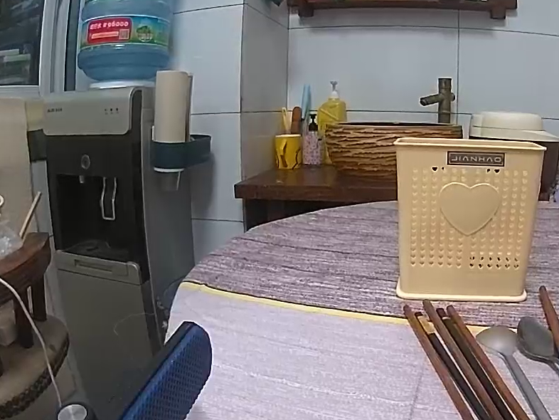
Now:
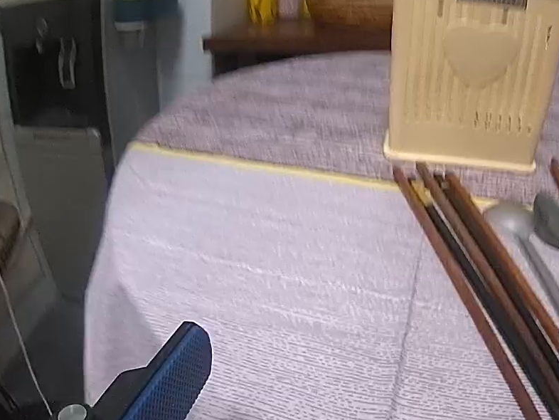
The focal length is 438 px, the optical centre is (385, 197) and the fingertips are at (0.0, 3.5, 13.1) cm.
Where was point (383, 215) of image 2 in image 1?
[394, 344]
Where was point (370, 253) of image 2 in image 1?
[383, 372]
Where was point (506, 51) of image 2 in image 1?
[491, 203]
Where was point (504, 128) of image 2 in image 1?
[495, 266]
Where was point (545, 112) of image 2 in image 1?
[532, 248]
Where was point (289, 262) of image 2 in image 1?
[319, 379]
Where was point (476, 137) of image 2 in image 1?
[472, 276]
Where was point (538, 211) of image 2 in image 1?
[521, 332]
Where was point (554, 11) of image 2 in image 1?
[528, 163]
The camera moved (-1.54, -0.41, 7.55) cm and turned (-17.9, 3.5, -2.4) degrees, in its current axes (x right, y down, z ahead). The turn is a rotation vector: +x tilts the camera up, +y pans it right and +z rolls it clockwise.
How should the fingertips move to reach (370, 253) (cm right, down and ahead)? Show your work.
Same point in image 1: (383, 372)
Lens distortion: too large to triangulate
Estimated depth ≈ 24.8 cm
Right of the camera = (x − centre x) × depth ÷ focal length = (370 − 385) × 24.8 ÷ 438 = -0.8 cm
Down from the camera = (y − centre y) × depth ÷ focal length = (253 − 197) × 24.8 ÷ 438 = 3.2 cm
Offset = (right, down, depth) − fingertips = (-0.8, 3.2, 24.8) − (0.0, 3.5, 13.1) = (-0.8, -0.3, 11.7) cm
Is that point where the fingertips would close? no
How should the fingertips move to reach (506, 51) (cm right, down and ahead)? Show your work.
Same point in image 1: (491, 203)
Lens distortion: too large to triangulate
Estimated depth ≈ 30.7 cm
Right of the camera ≈ 9.1 cm
Down from the camera ≈ -11.0 cm
Offset = (right, down, depth) − fingertips = (9.1, -11.0, 30.7) − (0.0, 3.5, 13.1) = (9.1, -14.5, 17.6) cm
Is that point where the fingertips would close? no
